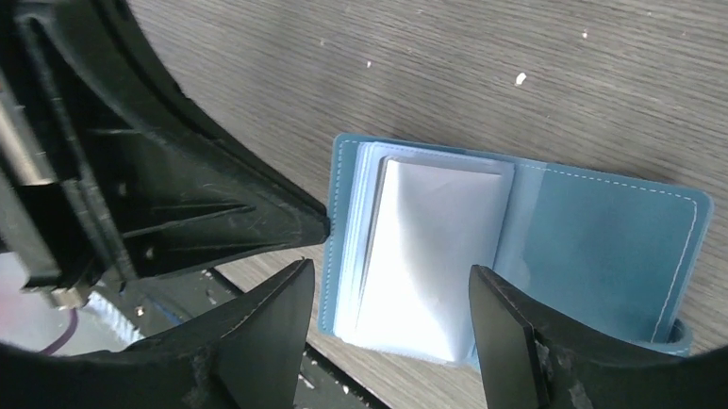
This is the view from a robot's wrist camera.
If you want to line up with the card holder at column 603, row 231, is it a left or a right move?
Right, no doubt.
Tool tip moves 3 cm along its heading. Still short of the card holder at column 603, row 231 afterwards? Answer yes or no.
No
